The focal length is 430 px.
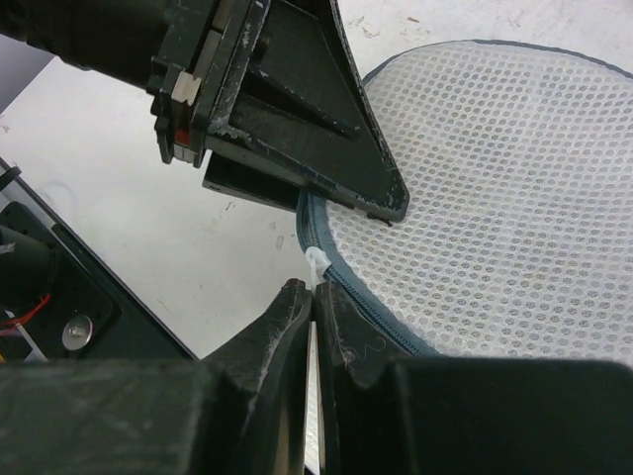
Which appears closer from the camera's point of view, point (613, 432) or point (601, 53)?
point (613, 432)

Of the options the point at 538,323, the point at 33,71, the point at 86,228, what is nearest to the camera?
the point at 538,323

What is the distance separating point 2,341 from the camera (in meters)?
0.381

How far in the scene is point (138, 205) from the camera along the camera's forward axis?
0.406m

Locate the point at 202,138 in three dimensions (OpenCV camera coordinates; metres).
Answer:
(-0.037, -0.032, 0.139)

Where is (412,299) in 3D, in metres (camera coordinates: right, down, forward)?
(0.034, 0.022, 0.150)

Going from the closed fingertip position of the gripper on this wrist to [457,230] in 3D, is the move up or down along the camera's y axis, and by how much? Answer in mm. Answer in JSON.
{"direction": "up", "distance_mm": 21}

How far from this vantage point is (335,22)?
5.95 inches

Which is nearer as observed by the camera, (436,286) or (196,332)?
(436,286)

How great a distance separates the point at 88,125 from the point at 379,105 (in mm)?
400

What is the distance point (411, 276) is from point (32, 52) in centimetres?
62.6

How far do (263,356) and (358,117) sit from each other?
0.352 ft

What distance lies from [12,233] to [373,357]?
38.5 centimetres

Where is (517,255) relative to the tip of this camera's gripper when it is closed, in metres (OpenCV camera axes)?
(0.075, -0.011, 0.007)

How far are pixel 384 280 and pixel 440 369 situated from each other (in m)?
0.121

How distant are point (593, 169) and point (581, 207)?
1.9 cm

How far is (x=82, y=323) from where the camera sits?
36.3 centimetres

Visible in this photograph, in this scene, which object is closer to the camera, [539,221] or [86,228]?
[539,221]

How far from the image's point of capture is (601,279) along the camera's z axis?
0.485ft

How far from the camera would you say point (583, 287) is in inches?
5.80

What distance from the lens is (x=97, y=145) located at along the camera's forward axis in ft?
1.493

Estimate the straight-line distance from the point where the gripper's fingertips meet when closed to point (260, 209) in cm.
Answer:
22.2

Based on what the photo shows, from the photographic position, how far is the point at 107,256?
39.4 centimetres

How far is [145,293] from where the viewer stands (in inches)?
14.43

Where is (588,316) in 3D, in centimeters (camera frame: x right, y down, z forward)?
(9.2, 2.7, 14.3)

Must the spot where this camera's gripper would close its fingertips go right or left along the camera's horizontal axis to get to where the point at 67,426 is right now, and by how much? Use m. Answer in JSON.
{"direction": "left", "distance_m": 0.017}

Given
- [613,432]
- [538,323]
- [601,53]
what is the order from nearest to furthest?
[613,432] < [538,323] < [601,53]
